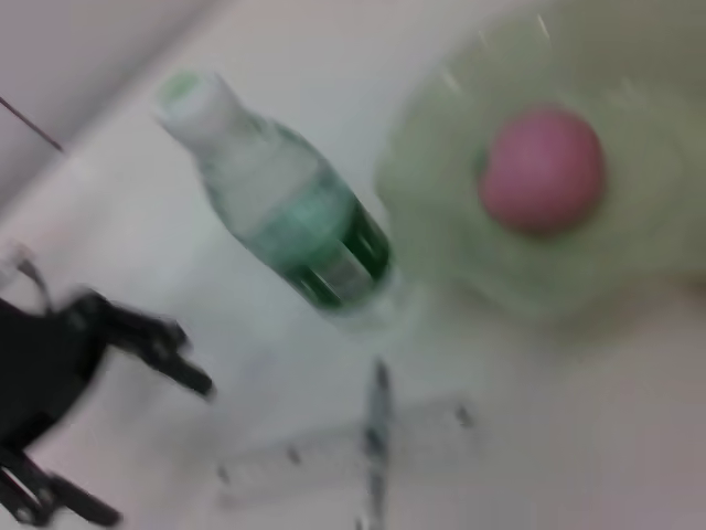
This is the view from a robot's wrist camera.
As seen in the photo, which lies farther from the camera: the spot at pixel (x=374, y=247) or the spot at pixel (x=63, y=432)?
the spot at pixel (x=63, y=432)
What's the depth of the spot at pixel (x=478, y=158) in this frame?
about 393 millimetres
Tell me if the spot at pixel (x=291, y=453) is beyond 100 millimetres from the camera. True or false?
true
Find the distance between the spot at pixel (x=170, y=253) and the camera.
about 495 millimetres
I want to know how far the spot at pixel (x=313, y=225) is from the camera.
about 322 millimetres
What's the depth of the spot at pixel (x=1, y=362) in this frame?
about 295 millimetres
